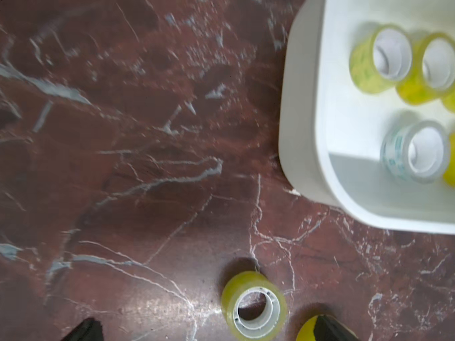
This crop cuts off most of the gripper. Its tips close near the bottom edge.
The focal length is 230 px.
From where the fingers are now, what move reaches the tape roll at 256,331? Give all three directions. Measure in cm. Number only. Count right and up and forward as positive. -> +3.5, -6.9, +4.4
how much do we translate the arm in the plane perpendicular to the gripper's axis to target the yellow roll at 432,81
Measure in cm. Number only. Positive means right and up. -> +18.1, +8.6
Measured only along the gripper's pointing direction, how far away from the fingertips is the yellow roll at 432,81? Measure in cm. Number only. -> 13.9
